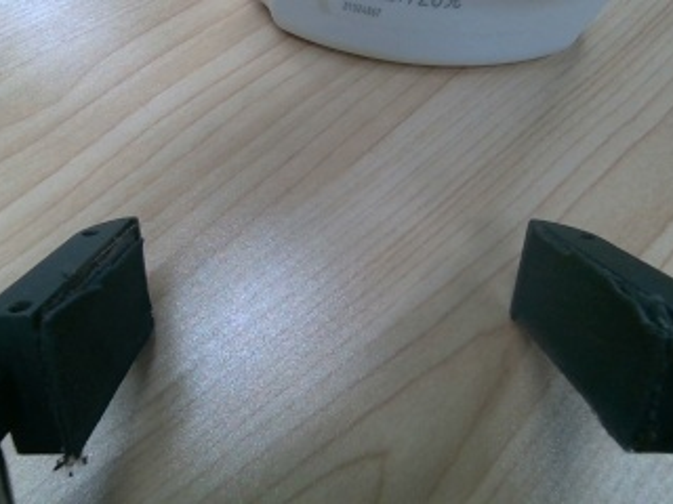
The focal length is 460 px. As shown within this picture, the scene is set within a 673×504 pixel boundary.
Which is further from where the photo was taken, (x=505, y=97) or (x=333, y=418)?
(x=505, y=97)

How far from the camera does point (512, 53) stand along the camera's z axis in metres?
0.14

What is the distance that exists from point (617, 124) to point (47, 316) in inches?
5.84

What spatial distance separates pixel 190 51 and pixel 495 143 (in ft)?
0.30

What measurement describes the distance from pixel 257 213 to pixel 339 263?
0.02 m

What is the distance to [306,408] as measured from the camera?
9.4 centimetres

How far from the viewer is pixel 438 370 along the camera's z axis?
0.10 metres

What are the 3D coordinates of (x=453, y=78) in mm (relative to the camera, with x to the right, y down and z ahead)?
(34, -51, 137)

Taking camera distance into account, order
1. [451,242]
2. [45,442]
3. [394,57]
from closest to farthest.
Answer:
[45,442] < [451,242] < [394,57]

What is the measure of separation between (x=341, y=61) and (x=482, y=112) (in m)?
0.04

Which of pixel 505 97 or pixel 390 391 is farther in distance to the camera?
pixel 505 97

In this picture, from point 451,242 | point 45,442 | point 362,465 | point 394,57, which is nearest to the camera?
point 45,442

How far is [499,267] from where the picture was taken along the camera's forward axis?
11.2cm

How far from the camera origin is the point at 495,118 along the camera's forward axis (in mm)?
132

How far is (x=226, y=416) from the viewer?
0.09 metres

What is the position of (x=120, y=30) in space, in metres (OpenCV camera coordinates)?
(-0.066, -0.068, 0.133)

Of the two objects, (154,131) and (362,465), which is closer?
(362,465)

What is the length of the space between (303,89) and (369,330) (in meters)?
0.07

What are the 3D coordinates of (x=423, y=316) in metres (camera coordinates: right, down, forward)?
(0.020, 0.015, 0.105)

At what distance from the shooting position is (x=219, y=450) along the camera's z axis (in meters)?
0.09

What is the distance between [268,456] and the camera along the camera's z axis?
0.293ft

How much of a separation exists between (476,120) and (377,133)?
0.094ft

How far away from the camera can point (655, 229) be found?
4.78 inches
